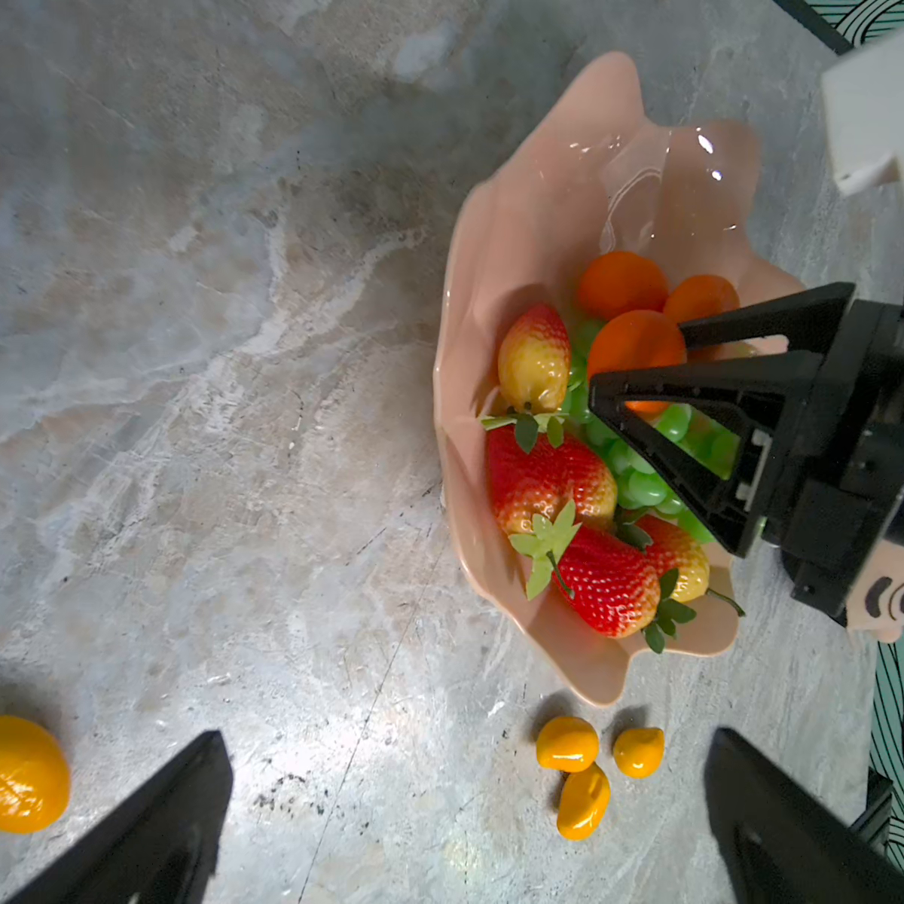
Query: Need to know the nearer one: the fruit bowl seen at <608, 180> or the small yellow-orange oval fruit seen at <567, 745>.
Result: fruit bowl
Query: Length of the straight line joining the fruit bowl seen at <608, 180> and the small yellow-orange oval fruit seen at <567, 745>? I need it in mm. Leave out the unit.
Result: 269
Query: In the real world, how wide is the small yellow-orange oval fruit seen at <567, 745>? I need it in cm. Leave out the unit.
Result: 3.5
